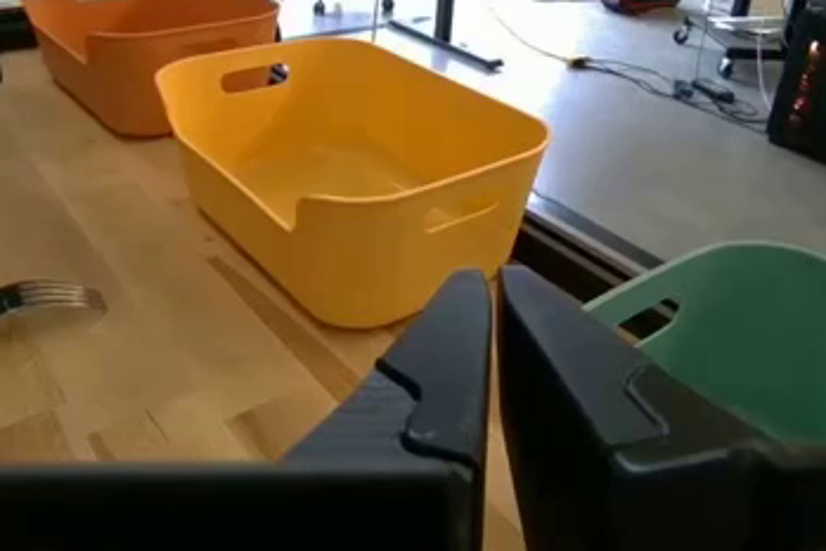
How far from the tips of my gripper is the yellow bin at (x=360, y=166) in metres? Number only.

0.392

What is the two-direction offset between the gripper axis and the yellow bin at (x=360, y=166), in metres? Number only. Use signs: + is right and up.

[-0.048, -0.118]

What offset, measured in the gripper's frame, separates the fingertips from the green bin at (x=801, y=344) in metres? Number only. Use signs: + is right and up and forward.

[0.139, -0.114, 0.160]

